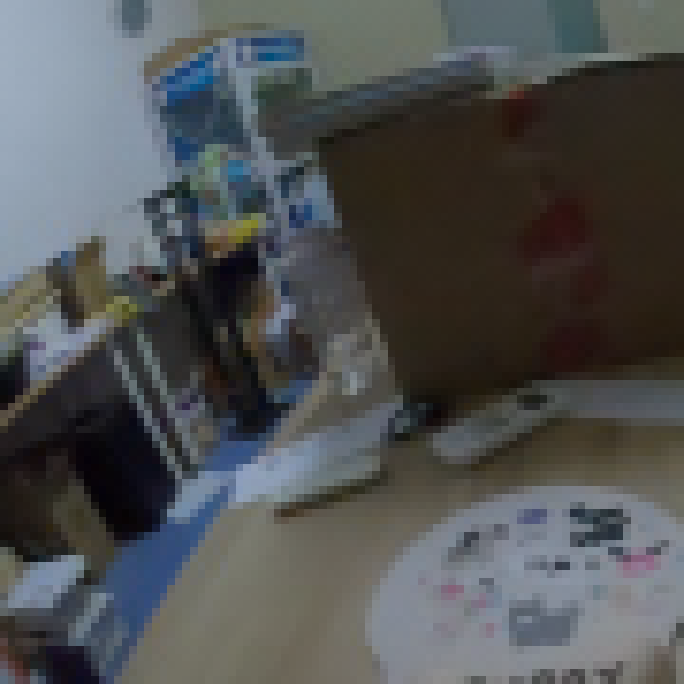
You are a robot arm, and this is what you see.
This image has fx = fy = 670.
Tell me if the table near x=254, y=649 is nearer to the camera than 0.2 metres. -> No
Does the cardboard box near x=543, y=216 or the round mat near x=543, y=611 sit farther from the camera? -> The cardboard box is farther.
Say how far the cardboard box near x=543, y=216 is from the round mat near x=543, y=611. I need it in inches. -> Looks like 15.5 inches.
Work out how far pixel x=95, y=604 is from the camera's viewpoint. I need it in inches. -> Its depth is about 68.7 inches.
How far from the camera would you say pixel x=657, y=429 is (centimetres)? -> It's roughly 53.1 centimetres from the lens.
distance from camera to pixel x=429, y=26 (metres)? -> Its depth is about 3.798 metres.
